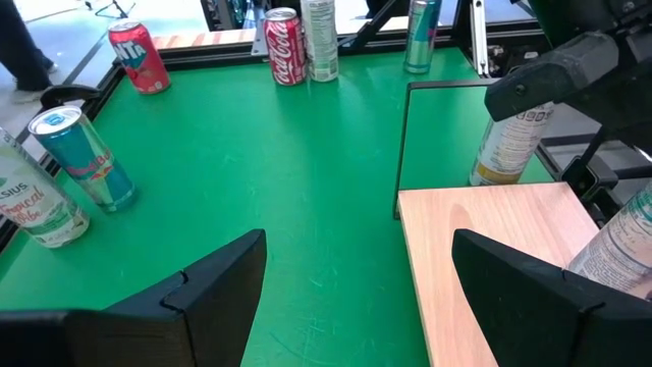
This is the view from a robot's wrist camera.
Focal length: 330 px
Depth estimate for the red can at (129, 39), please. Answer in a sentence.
The depth of the red can at (129, 39) is 56.5 cm.

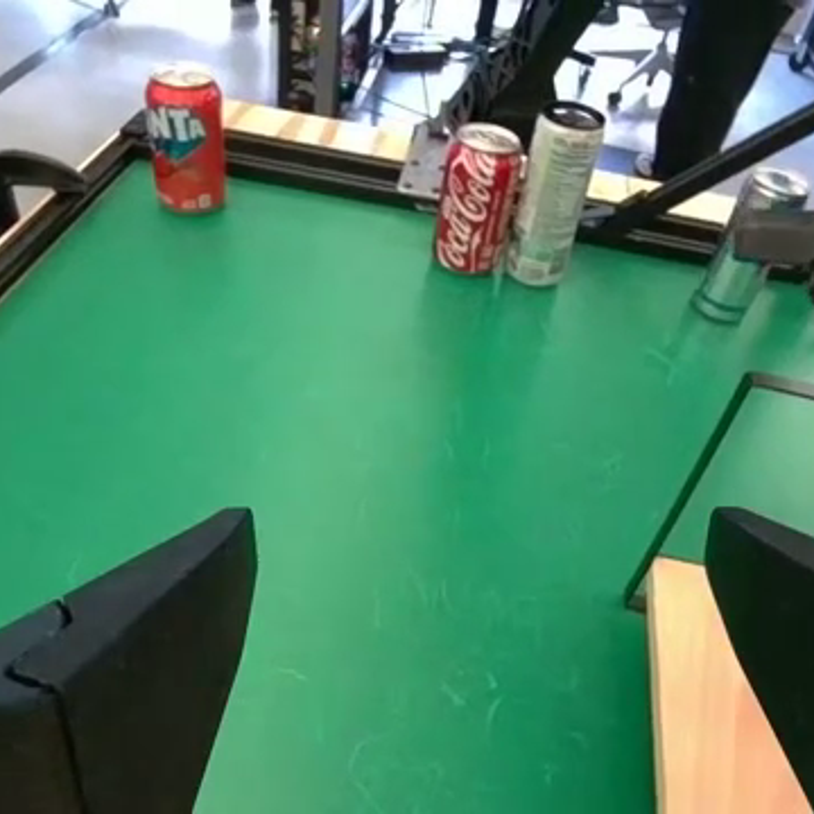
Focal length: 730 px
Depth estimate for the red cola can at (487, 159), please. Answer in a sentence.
The depth of the red cola can at (487, 159) is 60.7 cm.

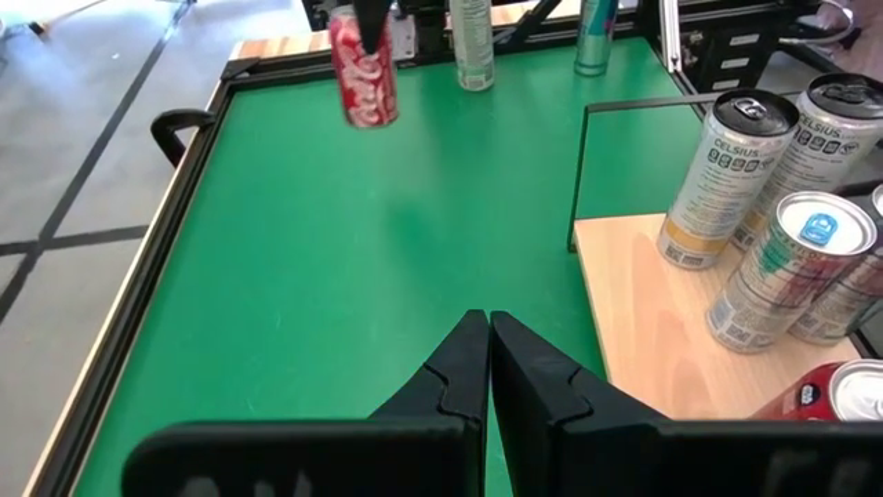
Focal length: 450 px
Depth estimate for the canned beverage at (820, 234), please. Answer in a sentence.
The depth of the canned beverage at (820, 234) is 26.6 cm.

